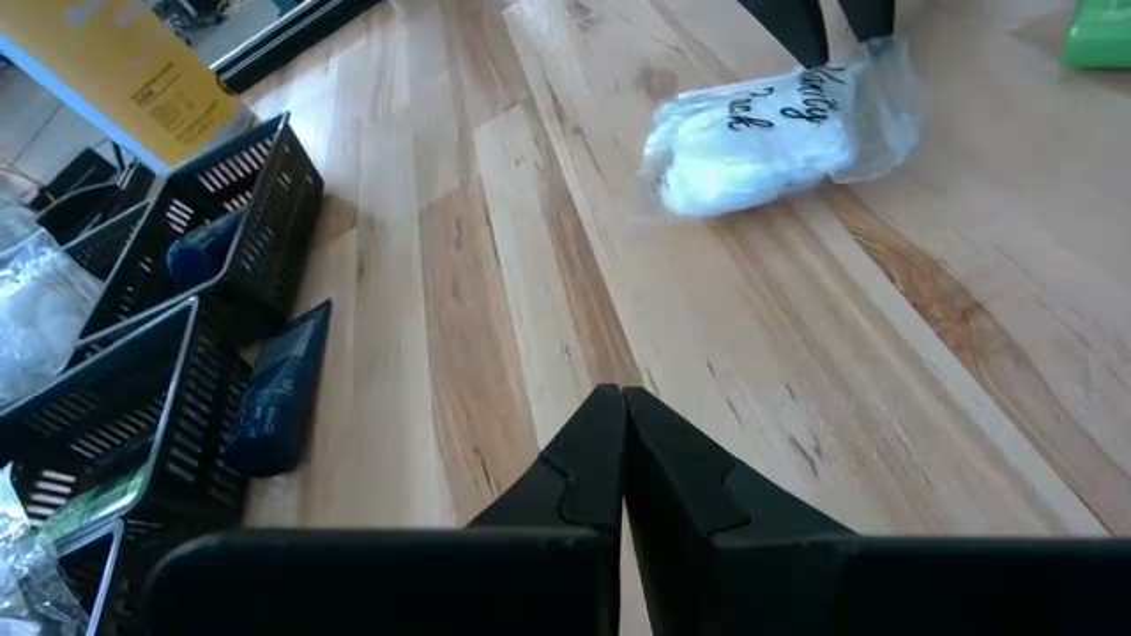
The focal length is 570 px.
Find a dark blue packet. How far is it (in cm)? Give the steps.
Position in the image: (283, 382)
Edge pixels: (252, 376), (316, 398)
Apparent span = √((316 − 252)² + (398 − 376)²) = 68 px
Real span ≈ 3.3 cm
Depth = focal length × real span / apparent span = 570 × 3.3 / 68 = 27.7 cm
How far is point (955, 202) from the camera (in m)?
0.19
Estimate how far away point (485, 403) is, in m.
0.23
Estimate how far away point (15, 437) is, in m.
0.30
